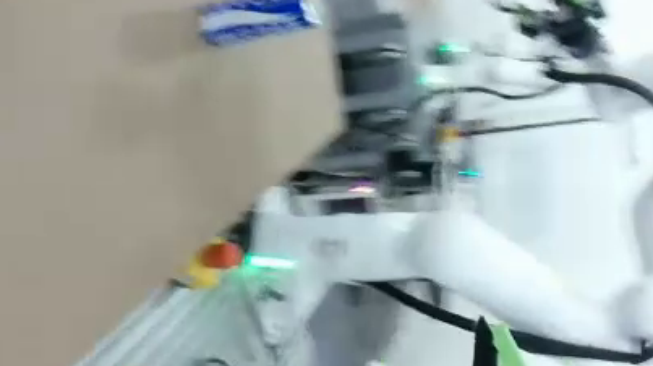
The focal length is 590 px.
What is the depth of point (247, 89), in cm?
74.3
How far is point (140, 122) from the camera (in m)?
0.547
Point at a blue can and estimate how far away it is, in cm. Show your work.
Position in the image: (263, 12)
Edges: (199, 27), (321, 2)
Size in the image = √((321 − 199)² + (27 − 2)²) = 125 px
Real size ≈ 14.1 cm
Distance = focal length × real size ÷ size in the image = 590 × 14.1 ÷ 125 = 66.6 cm
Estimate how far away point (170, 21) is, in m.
0.594
